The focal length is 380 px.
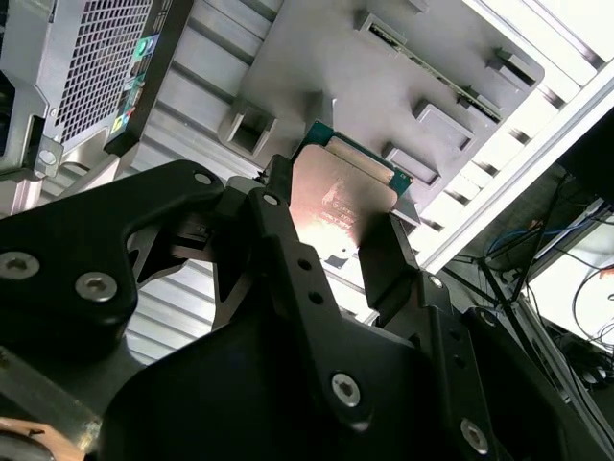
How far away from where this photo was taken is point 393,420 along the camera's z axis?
69 millimetres

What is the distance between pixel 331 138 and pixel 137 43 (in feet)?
0.704

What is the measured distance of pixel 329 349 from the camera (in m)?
0.068

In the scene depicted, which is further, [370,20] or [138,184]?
[370,20]

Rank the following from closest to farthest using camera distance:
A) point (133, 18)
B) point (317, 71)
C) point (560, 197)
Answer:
point (133, 18), point (317, 71), point (560, 197)

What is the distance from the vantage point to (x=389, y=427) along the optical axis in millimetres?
67

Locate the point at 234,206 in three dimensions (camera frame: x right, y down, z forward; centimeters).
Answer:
(-2.0, -0.6, 10.8)

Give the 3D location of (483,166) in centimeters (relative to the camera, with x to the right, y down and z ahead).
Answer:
(17.6, -6.1, 37.6)

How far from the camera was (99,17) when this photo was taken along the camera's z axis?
0.661ft

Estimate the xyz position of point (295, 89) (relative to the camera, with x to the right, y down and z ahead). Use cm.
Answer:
(-0.9, -12.2, 33.5)

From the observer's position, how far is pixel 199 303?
491mm

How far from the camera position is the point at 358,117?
1.132 feet

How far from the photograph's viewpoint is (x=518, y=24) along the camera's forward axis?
302 mm

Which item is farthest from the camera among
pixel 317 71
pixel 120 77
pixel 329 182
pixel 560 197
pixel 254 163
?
pixel 560 197

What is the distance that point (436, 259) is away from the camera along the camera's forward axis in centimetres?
43.7

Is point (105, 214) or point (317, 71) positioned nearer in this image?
point (105, 214)

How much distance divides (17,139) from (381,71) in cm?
26.6

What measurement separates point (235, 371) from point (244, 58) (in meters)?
0.316

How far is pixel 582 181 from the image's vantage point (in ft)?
3.563

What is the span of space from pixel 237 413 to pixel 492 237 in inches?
60.01

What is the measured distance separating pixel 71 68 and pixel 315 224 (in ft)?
0.529

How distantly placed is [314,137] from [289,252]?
6.2 cm

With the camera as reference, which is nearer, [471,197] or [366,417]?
[366,417]
